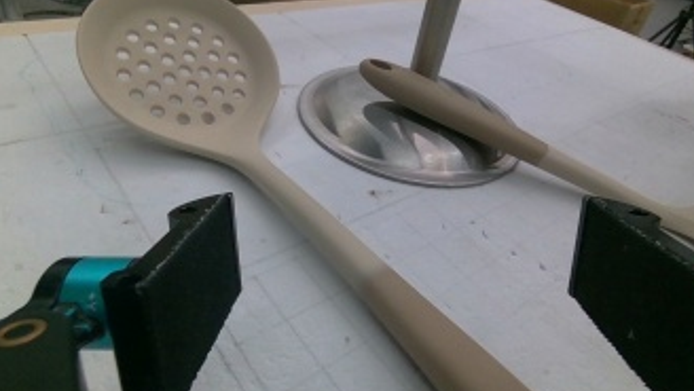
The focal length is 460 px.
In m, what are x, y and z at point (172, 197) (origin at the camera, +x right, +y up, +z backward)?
(-0.081, -0.001, -0.216)

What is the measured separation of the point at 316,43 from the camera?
15.11 inches

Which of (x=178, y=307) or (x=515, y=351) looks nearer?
(x=178, y=307)

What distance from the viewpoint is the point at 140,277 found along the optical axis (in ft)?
0.22

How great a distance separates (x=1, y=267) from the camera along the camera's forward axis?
0.573 feet

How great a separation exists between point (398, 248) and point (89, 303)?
152 millimetres

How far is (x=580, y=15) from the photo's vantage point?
1.903 ft

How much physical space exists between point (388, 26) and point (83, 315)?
0.42 m

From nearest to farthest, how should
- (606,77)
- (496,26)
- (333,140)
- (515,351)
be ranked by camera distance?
1. (515,351)
2. (333,140)
3. (606,77)
4. (496,26)

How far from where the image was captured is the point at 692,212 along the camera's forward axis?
0.26 m

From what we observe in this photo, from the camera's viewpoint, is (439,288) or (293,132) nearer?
(439,288)

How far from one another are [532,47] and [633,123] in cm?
14.2

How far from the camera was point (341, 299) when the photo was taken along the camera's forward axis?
184 mm

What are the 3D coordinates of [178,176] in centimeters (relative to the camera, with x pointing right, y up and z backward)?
(-8.3, 0.9, -22.9)

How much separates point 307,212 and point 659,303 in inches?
5.68

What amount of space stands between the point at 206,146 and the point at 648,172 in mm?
279

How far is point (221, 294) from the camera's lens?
3.70 inches

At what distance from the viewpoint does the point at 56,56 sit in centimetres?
30.3

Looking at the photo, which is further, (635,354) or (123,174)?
(123,174)

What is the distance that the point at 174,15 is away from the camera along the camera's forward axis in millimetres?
265

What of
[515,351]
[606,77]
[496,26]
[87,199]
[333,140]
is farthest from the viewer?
[496,26]

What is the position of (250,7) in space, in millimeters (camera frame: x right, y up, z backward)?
(-88, 173, -425)
